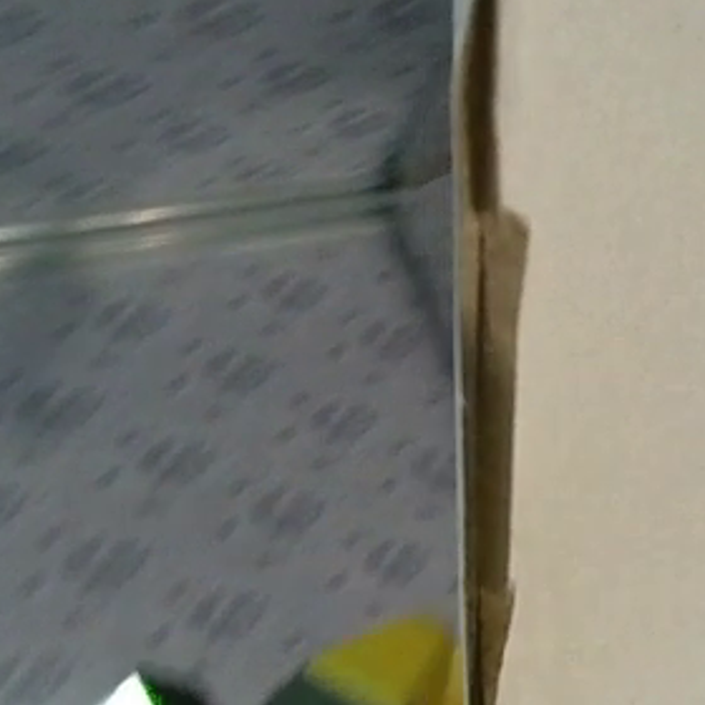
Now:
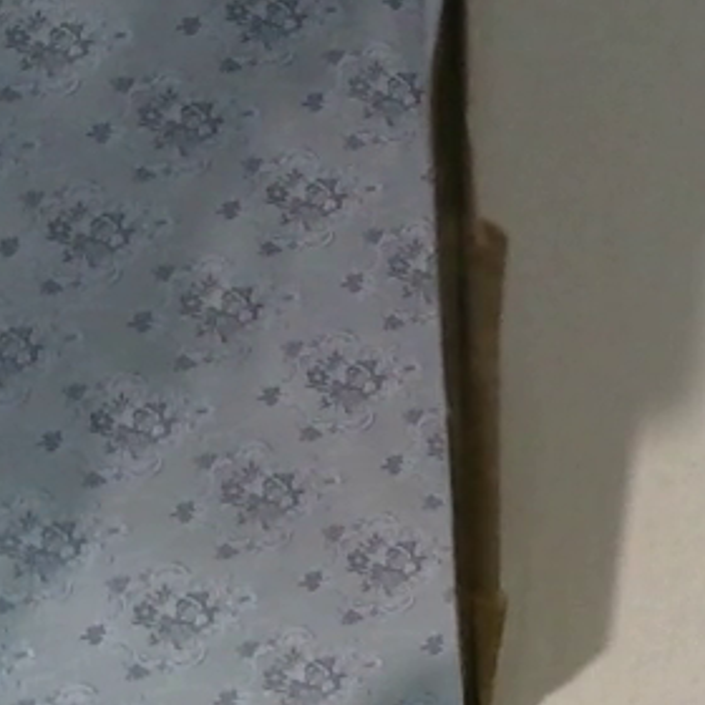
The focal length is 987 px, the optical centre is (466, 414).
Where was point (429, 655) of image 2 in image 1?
out of view
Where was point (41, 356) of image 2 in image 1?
[144, 566]
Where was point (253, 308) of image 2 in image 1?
[314, 511]
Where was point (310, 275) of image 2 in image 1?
[356, 482]
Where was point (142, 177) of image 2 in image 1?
[214, 416]
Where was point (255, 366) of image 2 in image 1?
[323, 558]
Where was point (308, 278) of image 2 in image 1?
[355, 484]
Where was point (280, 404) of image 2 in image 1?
[347, 588]
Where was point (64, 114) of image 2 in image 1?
[147, 373]
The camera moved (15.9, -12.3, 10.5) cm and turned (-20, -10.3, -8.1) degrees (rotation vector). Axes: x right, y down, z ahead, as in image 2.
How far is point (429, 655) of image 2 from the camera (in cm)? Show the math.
Same point in image 1: out of view, so can't triangulate
Depth by eye ≈ 61.9 cm
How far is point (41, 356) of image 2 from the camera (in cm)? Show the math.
Same point in image 1: (144, 566)
Lens distortion: small
Corrected for the turn = (144, 566) rotated by (20, 10.3, 8.1) degrees = (336, 185)
Disparity in x = 336 - 41 = 295 px
Pixels from centre = 336 - 466 = -130 px
Depth = (focal length × move right - pixels from centre × move ahead) / disparity = (987 × 15.9 - (-130) × 10.5) / 295 = (15693.3 - (-1365)) / 295 = 17058.3 / 295 = 57.8 cm
